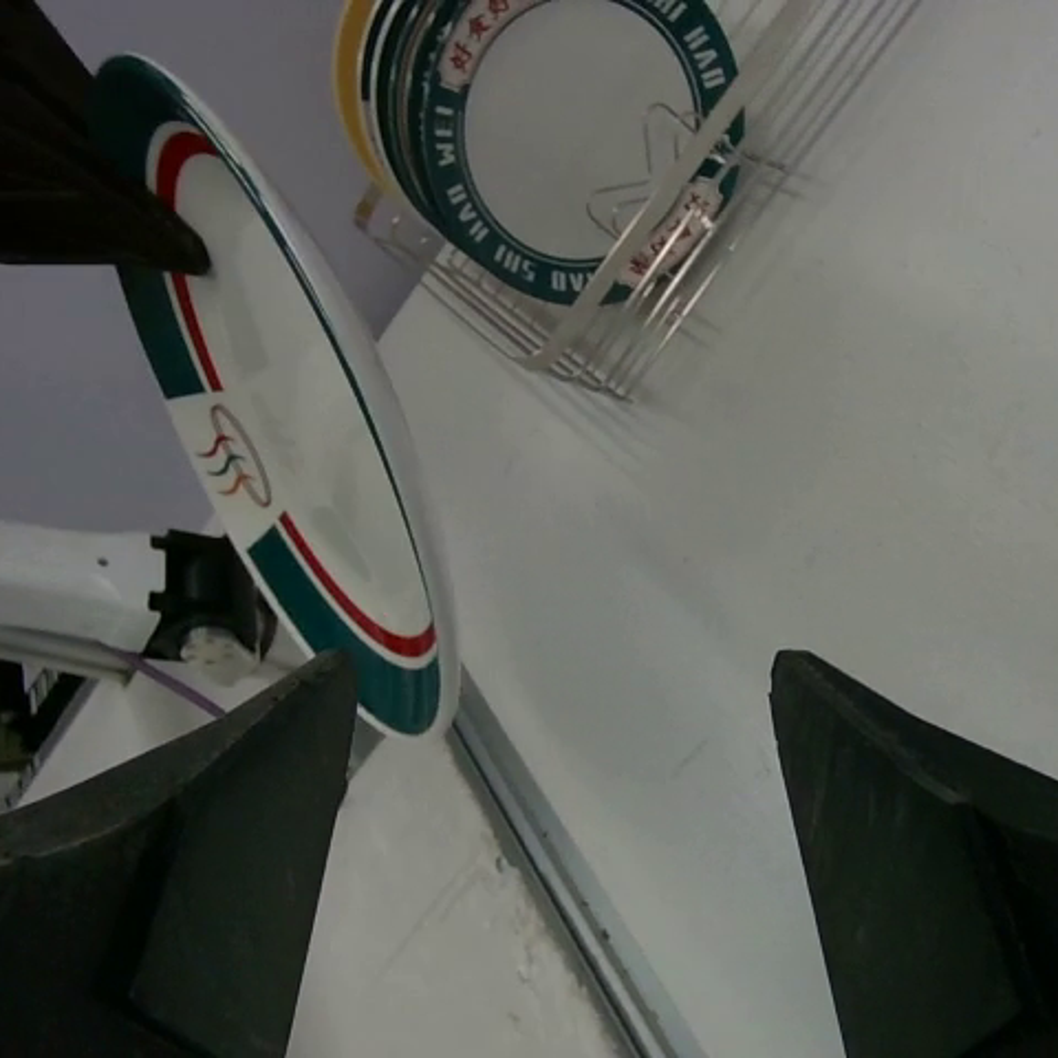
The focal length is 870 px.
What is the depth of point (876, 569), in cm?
43.0
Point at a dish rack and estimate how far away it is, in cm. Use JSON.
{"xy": [807, 54], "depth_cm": 57.2}
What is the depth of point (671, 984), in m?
0.428
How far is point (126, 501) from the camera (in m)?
0.842
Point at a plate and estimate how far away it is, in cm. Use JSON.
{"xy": [283, 406], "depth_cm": 29.4}
